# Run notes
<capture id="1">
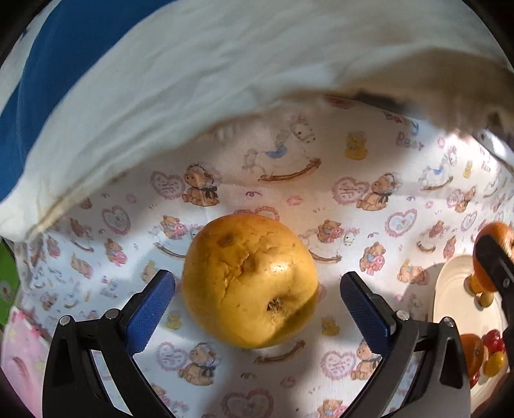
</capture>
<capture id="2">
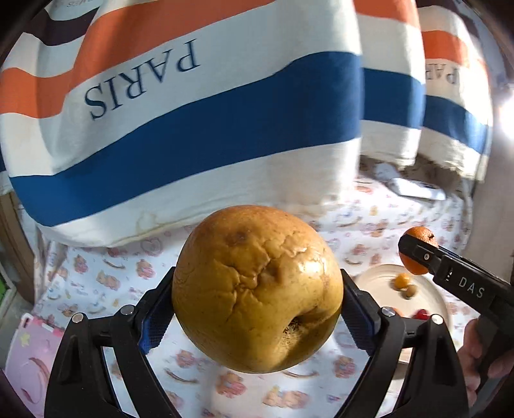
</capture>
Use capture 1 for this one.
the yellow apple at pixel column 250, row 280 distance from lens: 88 millimeters
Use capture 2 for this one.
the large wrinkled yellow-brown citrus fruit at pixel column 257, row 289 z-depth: 64 millimeters
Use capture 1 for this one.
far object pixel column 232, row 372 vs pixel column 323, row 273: Pixel column 323, row 273
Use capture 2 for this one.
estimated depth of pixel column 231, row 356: 64 millimeters
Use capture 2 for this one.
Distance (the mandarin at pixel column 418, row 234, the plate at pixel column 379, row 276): 179 millimeters
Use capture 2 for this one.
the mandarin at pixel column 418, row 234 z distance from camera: 136 millimeters
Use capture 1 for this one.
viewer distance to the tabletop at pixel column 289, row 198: 134 millimeters
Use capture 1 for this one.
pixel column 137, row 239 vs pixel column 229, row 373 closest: Pixel column 229, row 373
